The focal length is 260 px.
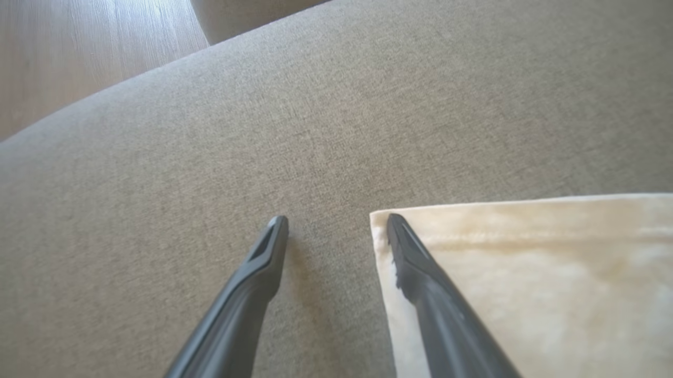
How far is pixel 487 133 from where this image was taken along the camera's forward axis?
0.403 feet

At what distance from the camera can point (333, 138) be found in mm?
127

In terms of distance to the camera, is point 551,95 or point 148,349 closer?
point 148,349

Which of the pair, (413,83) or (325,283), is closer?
(325,283)

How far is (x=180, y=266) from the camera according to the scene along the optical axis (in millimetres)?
110

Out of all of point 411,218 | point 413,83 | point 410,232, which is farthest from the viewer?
point 413,83

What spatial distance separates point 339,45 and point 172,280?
147 millimetres

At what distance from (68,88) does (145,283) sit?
809 millimetres

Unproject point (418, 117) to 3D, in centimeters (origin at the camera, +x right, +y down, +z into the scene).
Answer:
(4.1, -3.2, 12.8)

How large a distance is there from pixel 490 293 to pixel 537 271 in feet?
0.069

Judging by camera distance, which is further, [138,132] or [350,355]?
[138,132]

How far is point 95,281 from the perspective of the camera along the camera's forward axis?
111 millimetres

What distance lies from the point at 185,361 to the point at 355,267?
0.068m

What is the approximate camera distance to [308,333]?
9.9cm

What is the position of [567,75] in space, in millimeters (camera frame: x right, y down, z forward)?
(120, -55, 128)

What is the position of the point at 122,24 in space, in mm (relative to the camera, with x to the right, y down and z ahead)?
(-548, -406, 636)

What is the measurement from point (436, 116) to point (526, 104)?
0.148 ft

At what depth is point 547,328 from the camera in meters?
0.093

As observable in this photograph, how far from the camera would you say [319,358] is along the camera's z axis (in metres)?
0.096

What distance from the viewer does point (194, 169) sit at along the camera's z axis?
124 millimetres

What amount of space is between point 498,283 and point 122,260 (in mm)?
160

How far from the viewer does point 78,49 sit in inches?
24.78

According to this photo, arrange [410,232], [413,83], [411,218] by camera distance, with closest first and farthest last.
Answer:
1. [410,232]
2. [411,218]
3. [413,83]
